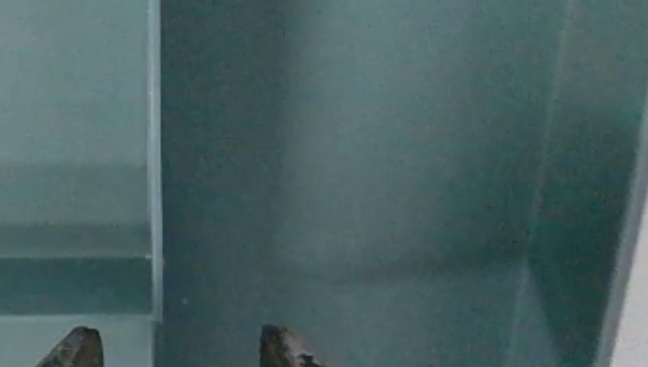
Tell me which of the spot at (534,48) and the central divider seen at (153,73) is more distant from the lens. spot at (534,48)
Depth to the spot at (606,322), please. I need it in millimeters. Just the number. 150
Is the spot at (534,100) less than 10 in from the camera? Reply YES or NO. YES
